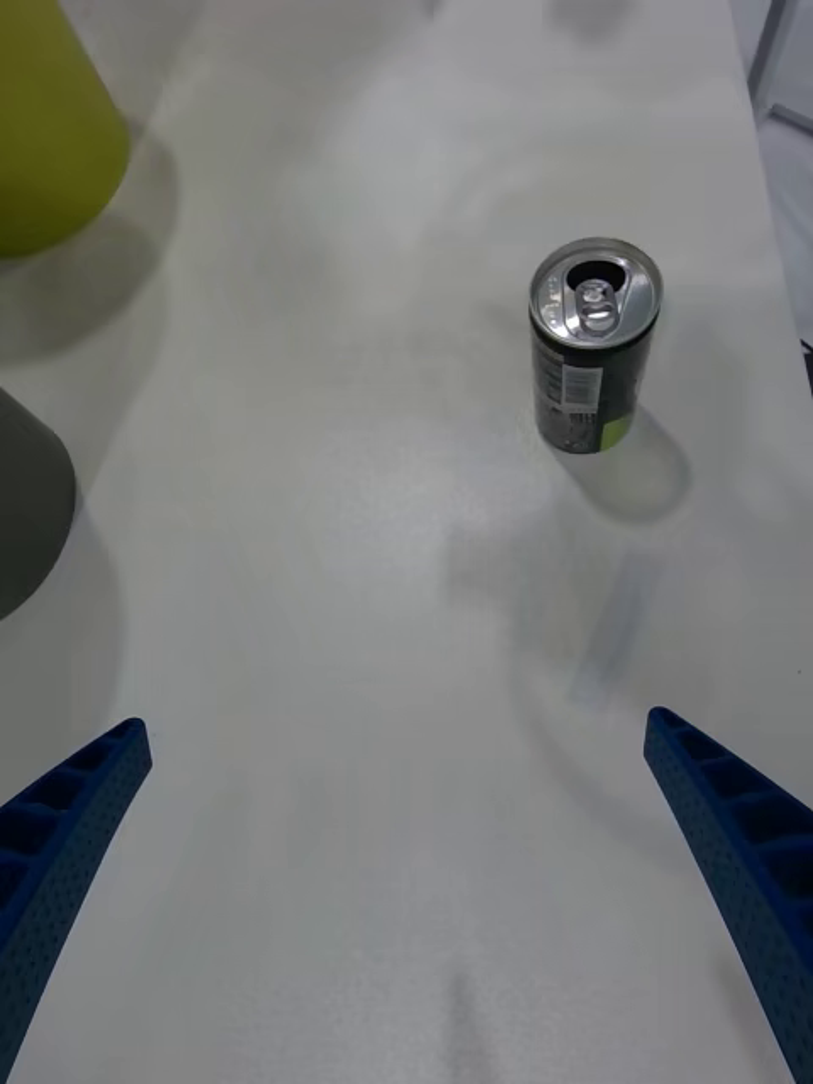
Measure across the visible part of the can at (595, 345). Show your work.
Actual size: about 4.7 cm
Edge pixels: (532, 345), (649, 345)
Apparent size = 649 - 532 = 117 px
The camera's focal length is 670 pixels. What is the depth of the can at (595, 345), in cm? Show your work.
Depth = focal length * actual size / apparent size = 670 * 4.7 / 117 = 26.9 cm
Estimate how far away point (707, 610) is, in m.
0.32
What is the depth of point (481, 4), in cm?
47.2
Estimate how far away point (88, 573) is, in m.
0.40
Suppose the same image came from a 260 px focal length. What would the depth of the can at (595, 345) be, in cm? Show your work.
Depth = focal length * actual size / apparent size = 260 * 4.7 / 117 = 10.4 cm
